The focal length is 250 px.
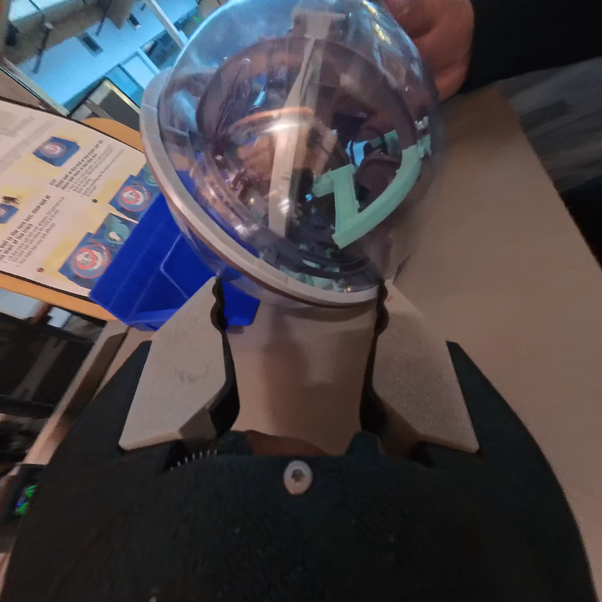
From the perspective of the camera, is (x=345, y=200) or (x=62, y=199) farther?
(x=62, y=199)

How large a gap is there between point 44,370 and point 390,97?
2353 millimetres

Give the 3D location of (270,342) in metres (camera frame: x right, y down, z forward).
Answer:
(-0.027, 0.038, 0.228)

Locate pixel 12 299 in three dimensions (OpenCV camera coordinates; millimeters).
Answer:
(-3713, -18, 3253)

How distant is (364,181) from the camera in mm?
100

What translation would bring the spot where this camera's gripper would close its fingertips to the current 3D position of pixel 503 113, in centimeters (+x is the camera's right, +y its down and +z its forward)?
(16.1, -13.4, 4.8)

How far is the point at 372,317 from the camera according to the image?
17.9cm

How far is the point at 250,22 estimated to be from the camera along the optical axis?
0.095 m

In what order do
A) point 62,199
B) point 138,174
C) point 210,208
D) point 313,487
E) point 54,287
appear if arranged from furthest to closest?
point 138,174 → point 62,199 → point 54,287 → point 210,208 → point 313,487

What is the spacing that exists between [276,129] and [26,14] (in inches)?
302.60

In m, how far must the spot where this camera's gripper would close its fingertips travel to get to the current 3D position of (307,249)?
0.050

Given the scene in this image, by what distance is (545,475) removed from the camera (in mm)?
54

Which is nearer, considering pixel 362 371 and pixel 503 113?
pixel 362 371

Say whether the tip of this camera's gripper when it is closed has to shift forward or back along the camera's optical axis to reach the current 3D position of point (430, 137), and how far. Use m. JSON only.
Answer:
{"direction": "back", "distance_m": 0.045}

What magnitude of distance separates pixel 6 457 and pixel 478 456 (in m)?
3.616

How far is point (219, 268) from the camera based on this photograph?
11.5cm

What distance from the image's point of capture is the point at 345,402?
0.159m

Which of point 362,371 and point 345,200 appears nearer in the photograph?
point 345,200

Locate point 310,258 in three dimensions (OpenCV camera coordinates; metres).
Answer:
(0.004, -0.017, 0.104)

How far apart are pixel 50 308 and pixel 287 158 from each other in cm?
243.8

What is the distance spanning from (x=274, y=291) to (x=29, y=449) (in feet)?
12.295

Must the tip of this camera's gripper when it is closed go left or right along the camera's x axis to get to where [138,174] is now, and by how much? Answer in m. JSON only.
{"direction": "left", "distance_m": 0.281}

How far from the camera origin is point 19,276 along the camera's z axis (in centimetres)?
31.7

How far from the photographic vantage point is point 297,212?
0.098 m

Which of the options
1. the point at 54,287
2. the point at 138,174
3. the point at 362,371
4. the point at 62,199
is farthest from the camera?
the point at 138,174

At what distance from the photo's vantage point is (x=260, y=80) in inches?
3.70

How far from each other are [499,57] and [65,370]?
95.00 inches
